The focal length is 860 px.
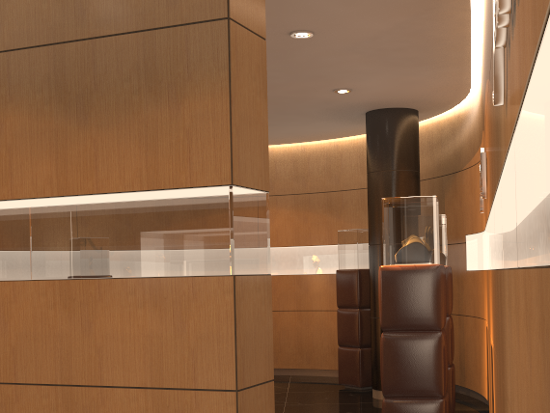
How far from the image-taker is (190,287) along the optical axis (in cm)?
390

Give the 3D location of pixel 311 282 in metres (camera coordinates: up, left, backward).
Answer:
(-1.08, -0.51, -12.08)

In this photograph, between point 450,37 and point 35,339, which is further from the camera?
point 450,37

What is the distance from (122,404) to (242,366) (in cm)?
64

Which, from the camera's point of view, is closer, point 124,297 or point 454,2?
point 124,297

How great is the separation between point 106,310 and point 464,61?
473 cm

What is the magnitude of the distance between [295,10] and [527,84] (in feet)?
14.4

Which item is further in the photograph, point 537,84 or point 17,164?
point 17,164

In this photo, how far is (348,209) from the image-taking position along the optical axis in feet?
38.7

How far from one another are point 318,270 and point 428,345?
19.4ft

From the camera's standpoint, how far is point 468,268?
31.5 feet

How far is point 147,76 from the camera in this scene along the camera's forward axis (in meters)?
4.06

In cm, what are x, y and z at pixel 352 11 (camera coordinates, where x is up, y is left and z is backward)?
(138, -55, -619)

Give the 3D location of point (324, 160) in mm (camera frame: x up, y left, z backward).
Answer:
(639, -701, -12088)

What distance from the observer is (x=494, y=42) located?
2.66m

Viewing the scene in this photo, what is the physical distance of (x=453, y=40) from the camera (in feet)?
22.9

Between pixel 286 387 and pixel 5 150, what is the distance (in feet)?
23.5

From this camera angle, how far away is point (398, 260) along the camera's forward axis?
6269mm

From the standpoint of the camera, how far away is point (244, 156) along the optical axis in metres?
3.97

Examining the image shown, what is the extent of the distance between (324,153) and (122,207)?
818cm

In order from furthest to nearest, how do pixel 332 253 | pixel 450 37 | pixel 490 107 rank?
pixel 332 253
pixel 450 37
pixel 490 107

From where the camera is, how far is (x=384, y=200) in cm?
633

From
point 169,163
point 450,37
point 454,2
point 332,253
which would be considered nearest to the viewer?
point 169,163
